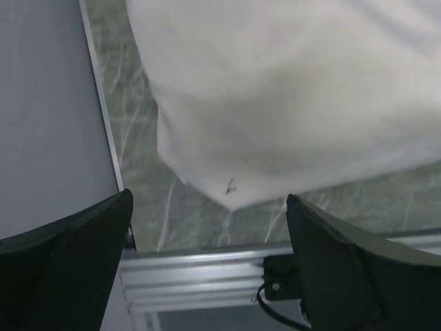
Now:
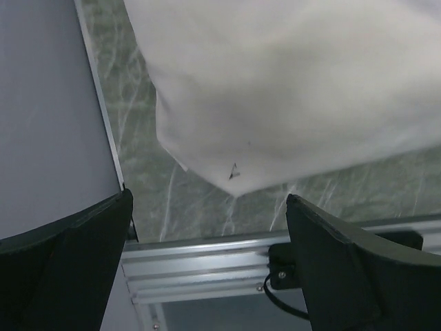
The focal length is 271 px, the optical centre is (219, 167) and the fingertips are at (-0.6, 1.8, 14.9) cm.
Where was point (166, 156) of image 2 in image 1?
[166, 169]
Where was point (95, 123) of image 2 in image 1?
[98, 135]
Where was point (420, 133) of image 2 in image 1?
[407, 154]
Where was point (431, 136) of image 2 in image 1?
[417, 158]
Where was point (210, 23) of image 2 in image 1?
[211, 48]
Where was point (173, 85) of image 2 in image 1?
[175, 103]
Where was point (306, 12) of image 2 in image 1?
[302, 40]
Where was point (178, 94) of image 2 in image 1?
[180, 111]
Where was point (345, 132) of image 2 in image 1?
[337, 151]
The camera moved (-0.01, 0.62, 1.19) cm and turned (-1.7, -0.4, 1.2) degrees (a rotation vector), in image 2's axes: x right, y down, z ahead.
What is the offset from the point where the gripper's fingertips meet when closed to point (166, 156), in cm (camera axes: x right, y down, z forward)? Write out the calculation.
Match in image 1: (166, 169)
Lens distortion: small
Corrected for the turn = (166, 169) rotated by (1.7, 0.4, -1.2) degrees = (168, 162)
Shift in y = 162 - 156 = 6 px, too small to triangulate
Depth ~ 31.7 cm
Right of the camera = (x - centre x) * depth / focal length = (166 - 219) * 31.7 / 271 = -6.2 cm
Down from the camera = (y - centre y) * depth / focal length = (156 - 167) * 31.7 / 271 = -1.3 cm
Offset = (right, down, depth) - fingertips = (-6.2, -1.3, 31.7) - (-0.6, 1.8, 14.9) = (-5.6, -3.1, 16.8) cm
Would closing now pinch that exact spot? no
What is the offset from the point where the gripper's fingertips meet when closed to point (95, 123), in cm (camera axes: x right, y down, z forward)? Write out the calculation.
Match in image 1: (98, 135)
Lens distortion: small
Corrected for the turn = (98, 135) rotated by (1.7, 0.4, -1.2) degrees = (99, 129)
Shift in y = 129 - 123 = 6 px, too small to triangulate
Depth ~ 29.6 cm
Right of the camera ~ -13.7 cm
Down from the camera ~ -4.9 cm
Offset = (right, down, depth) - fingertips = (-13.7, -4.9, 29.6) - (-0.6, 1.8, 14.9) = (-13.1, -6.7, 14.7) cm
Would closing now pinch that exact spot? no
